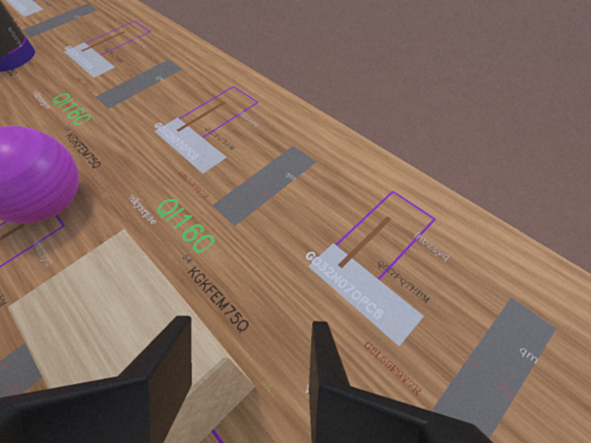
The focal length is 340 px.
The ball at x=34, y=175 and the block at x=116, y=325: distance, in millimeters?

143 millimetres

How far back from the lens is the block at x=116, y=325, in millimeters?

137 millimetres

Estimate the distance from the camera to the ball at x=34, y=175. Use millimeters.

218 millimetres

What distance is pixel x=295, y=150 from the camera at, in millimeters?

289 millimetres

